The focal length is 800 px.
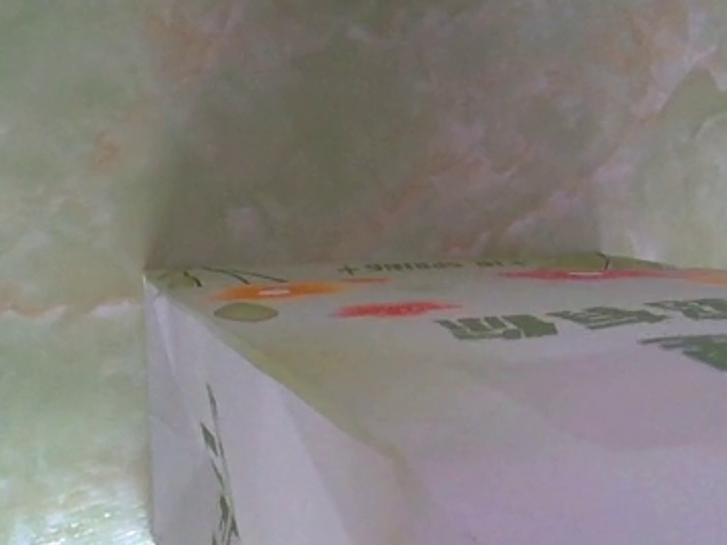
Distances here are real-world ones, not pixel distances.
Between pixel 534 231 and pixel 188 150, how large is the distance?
0.156m

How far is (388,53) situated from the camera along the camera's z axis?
0.324m

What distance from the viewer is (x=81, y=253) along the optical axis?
0.290 meters

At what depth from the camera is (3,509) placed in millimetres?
289

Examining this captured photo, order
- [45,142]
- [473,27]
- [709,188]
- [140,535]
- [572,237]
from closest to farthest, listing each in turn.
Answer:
[45,142], [140,535], [473,27], [572,237], [709,188]

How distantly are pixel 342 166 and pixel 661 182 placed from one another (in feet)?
0.534

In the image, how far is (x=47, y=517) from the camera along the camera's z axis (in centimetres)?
29.5

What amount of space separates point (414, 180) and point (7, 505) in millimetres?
202

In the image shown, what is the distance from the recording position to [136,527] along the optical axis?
1.008ft

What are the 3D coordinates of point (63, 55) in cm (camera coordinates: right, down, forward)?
(-10.5, -7.6, 28.1)

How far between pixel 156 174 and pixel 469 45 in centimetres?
14.1

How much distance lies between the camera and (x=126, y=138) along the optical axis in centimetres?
29.1

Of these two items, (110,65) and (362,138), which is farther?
(362,138)

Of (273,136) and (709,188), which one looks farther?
(709,188)

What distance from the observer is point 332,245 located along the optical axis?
32.4 centimetres

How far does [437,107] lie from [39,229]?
163mm

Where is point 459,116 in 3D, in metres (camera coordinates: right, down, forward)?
(0.041, -0.066, 0.338)

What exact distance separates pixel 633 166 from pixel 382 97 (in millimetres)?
131

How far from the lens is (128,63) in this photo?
11.37 inches

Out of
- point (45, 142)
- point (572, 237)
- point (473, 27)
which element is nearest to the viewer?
point (45, 142)

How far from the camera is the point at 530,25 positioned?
34.6cm

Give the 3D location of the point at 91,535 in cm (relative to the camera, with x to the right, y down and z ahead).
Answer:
(-10.4, 10.1, 30.2)

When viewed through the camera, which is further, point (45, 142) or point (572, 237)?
point (572, 237)
